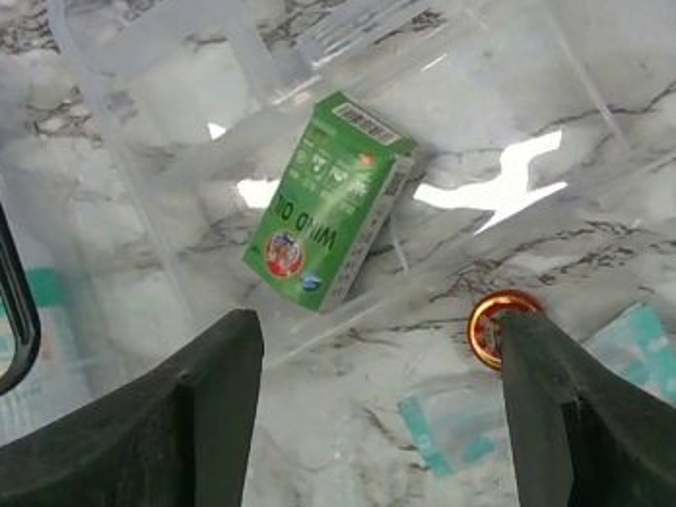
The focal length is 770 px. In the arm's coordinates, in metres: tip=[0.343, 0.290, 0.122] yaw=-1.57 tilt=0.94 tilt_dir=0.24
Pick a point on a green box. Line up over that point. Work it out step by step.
Green box: at (329, 199)
Where the gripper would land: (482, 294)
Gap right in the picture ≈ -0.044 m
Gap up in the picture ≈ 0.030 m
Picture right, in the arm's axes = (cos(yaw), sin(yaw)) = (cos(-1.57), sin(-1.57)) = (0.001, -1.000)
Picture up, in the arm's axes = (-sin(yaw), cos(yaw)) = (1.000, 0.001)
Move = gap right · picture right + gap up · picture up = -0.044 · (0.001, -1.000) + 0.030 · (1.000, 0.001) = (0.030, 0.044) m
Target = tip + move = (0.343, 0.290) + (0.030, 0.044) = (0.373, 0.334) m
Length of the move = √(0.030² + 0.044²) = 0.053 m
Lined up before the move (within 0.02 m)? 0.053 ≥ 0.02, so no
